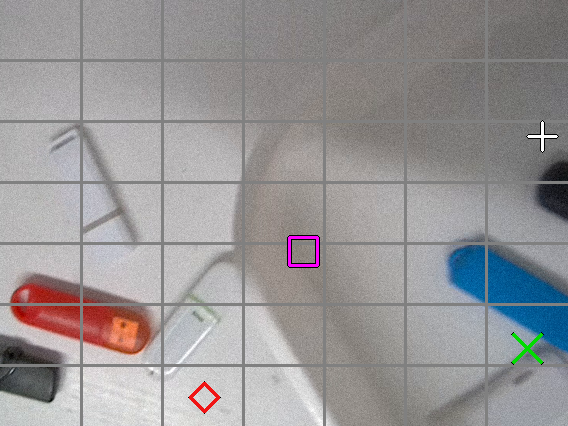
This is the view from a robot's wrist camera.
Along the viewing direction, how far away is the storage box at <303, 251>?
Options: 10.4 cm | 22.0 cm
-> 22.0 cm
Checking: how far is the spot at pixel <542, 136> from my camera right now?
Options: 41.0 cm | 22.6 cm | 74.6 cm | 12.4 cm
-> 22.6 cm
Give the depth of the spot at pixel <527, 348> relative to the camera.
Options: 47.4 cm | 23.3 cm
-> 23.3 cm
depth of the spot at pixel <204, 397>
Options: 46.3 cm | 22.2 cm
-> 22.2 cm
